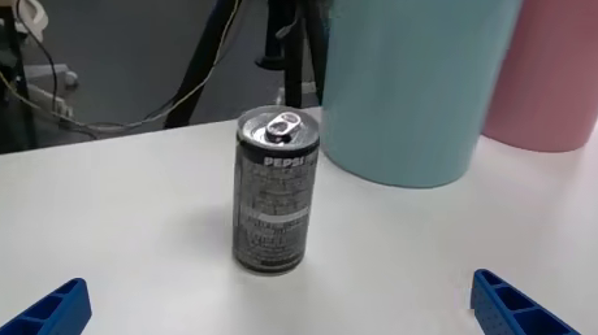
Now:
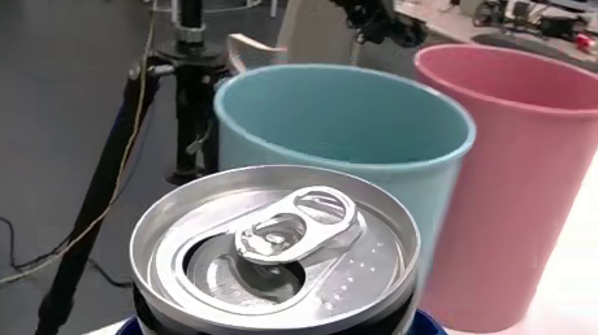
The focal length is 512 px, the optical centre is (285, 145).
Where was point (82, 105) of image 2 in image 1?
[155, 48]
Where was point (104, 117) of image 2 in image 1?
[176, 59]
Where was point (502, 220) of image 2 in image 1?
[569, 35]
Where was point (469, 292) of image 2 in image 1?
[535, 110]
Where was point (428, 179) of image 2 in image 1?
out of view
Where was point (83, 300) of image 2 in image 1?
hidden
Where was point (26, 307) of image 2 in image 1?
hidden
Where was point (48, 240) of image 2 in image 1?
hidden
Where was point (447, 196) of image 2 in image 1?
out of view
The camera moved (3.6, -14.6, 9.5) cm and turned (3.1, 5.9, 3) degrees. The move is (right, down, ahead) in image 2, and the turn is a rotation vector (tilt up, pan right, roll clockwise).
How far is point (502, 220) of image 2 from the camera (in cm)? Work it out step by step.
In image 1: (569, 35)
Lens distortion: small
Without the rotation = (569, 35) rotated by (-3.1, -5.9, -3) degrees = (496, 56)
Disparity in y = 56 - 220 = -164 px
Pixels from centre = 56 - 145 = -89 px
Depth = (focal length · move down - pixels from centre · move ahead) / disparity = (512 · (-14.6) - (-89) · 9.5) / (-164) = (-7475.2 - (-845.5)) / (-164) = -6629.7 / (-164) = 40.4 cm
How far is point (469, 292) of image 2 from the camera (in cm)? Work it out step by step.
In image 1: (535, 110)
Lens distortion: small
Without the rotation = (535, 110) rotated by (-3.1, -5.9, -3) degrees = (471, 128)
Disparity in y = 128 - 292 = -164 px
Pixels from centre = 128 - 145 = -17 px
Depth = (focal length · move down - pixels from centre · move ahead) / disparity = (512 · (-14.6) - (-17) · 9.5) / (-164) = (-7475.2 - (-161.5)) / (-164) = -7313.7 / (-164) = 44.6 cm
